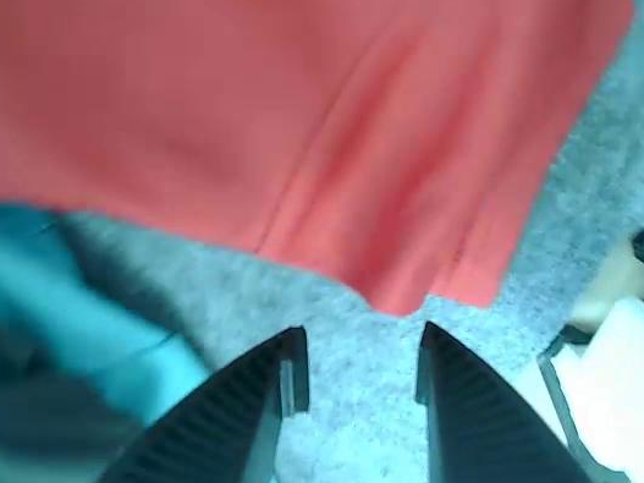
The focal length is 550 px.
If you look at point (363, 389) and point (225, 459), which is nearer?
point (225, 459)

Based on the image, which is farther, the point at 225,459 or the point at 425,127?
the point at 425,127

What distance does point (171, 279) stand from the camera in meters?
0.17

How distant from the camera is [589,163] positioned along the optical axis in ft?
0.60

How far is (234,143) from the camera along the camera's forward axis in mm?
153

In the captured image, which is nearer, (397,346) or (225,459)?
(225,459)

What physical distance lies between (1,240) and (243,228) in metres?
0.06

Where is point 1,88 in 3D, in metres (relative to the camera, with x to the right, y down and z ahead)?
(-0.077, -0.037, 0.136)

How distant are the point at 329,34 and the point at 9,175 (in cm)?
9.0

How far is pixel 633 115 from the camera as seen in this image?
0.18 meters

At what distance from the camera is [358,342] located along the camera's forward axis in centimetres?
18.5

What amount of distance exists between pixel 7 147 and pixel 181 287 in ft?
0.20

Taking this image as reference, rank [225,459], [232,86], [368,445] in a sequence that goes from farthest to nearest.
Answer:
[368,445] → [232,86] → [225,459]

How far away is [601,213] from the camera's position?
18.9 centimetres

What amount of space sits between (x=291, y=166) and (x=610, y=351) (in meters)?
0.12

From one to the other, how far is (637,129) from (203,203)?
0.14 meters

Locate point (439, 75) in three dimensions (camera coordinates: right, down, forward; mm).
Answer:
(32, -46, 153)

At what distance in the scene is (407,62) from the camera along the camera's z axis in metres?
0.15

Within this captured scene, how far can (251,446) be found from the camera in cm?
9.2

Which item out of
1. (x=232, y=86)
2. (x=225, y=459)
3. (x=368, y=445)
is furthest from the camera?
(x=368, y=445)

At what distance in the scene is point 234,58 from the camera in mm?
143

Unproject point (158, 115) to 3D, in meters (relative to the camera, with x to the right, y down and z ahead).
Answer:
(-0.043, -0.033, 0.147)

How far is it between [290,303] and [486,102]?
0.282 feet
